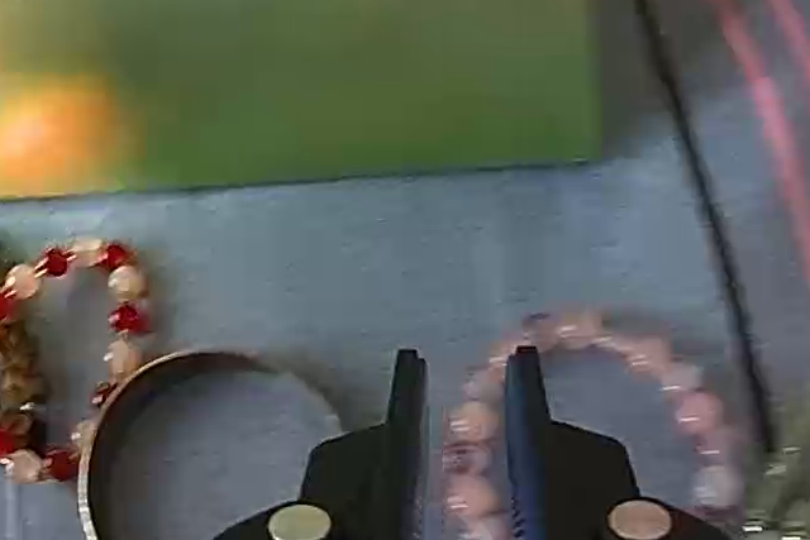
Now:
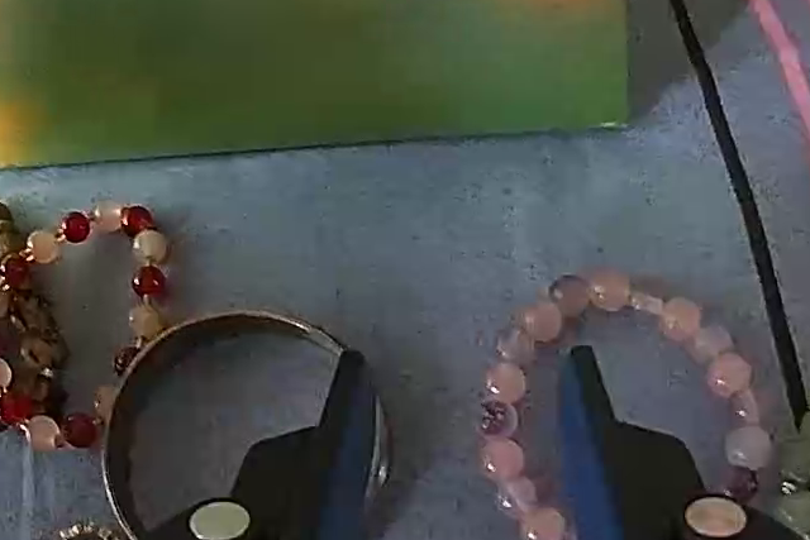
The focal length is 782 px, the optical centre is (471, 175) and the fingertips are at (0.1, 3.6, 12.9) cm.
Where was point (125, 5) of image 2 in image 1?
[109, 39]
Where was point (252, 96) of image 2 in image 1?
[225, 134]
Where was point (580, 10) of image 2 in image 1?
[548, 45]
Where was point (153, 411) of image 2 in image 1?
[130, 446]
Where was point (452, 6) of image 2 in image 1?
[424, 43]
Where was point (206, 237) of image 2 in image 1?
[180, 273]
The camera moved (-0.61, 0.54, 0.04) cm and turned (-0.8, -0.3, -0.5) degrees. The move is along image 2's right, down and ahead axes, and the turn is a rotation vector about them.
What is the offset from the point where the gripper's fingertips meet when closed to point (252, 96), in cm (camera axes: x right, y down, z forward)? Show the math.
Same point in image 1: (225, 134)
Lens distortion: small
Corrected for the turn = (225, 134) rotated by (0.8, 0.3, 0.5) degrees = (230, 121)
Shift in y = 121 - 96 = 25 px
Pixels from centre = 121 - 175 = -54 px
Depth = (focal length * move down - pixels from centre * move ahead) / shift = (782 * 0.54 - (-54) * 0.04) / 25 = (422.28 - (-2.16)) / 25 = 424.44 / 25 = 17.0 cm
Right of the camera ~ -4.9 cm
Down from the camera ~ -1.8 cm
From the fingertips = (right, down, depth) - fingertips = (-4.9, -1.8, 17.0) - (0.1, 3.6, 12.9) = (-5.0, -5.4, 4.1) cm
Would closing now pinch that exact spot? no
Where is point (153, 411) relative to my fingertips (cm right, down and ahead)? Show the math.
Same point in image 1: (130, 446)
Lens distortion: too large to triangulate
Depth ~ 15.3 cm
Right of the camera ~ -6.8 cm
Down from the camera ~ 5.1 cm
From the fingertips = (right, down, depth) - fingertips = (-6.8, 5.1, 15.3) - (0.1, 3.6, 12.9) = (-6.9, 1.5, 2.4) cm
Would closing now pinch that exact spot? no
